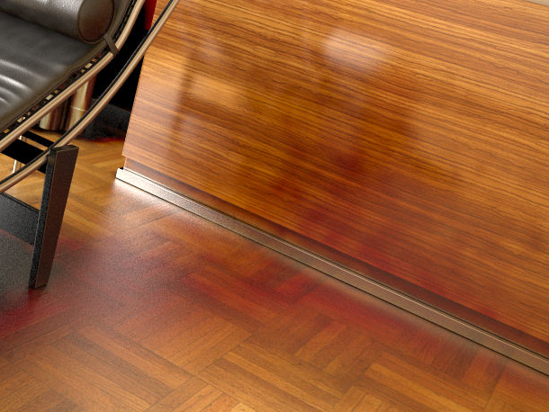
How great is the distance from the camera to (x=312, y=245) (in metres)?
2.39

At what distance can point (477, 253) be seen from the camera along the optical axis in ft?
7.08

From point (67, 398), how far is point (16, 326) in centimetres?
25

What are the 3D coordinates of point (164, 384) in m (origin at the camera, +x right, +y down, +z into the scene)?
(-0.22, 0.35, 1.64)

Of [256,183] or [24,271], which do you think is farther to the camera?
[256,183]

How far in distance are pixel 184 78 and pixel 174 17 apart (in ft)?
0.64

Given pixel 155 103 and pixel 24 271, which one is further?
pixel 155 103

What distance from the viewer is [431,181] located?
7.12 ft

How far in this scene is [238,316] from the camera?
1988mm

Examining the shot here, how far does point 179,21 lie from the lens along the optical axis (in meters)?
2.42

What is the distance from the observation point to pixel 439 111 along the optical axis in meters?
2.12

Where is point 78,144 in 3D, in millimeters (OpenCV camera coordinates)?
(-714, -222, 2871)

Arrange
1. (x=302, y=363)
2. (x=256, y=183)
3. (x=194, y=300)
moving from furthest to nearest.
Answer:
1. (x=256, y=183)
2. (x=194, y=300)
3. (x=302, y=363)

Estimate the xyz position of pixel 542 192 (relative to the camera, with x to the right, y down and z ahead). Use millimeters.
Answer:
(674, -36, 2054)

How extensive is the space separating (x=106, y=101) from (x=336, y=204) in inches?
30.6

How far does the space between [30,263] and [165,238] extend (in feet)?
1.48

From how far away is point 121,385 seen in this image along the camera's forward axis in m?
1.59

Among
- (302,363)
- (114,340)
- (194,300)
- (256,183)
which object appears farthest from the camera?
(256,183)

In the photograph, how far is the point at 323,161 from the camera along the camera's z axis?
2.30 m

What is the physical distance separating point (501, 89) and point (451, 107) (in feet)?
0.45

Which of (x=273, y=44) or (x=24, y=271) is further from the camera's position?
(x=273, y=44)

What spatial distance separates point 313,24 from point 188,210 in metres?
0.73

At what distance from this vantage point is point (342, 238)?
232 cm
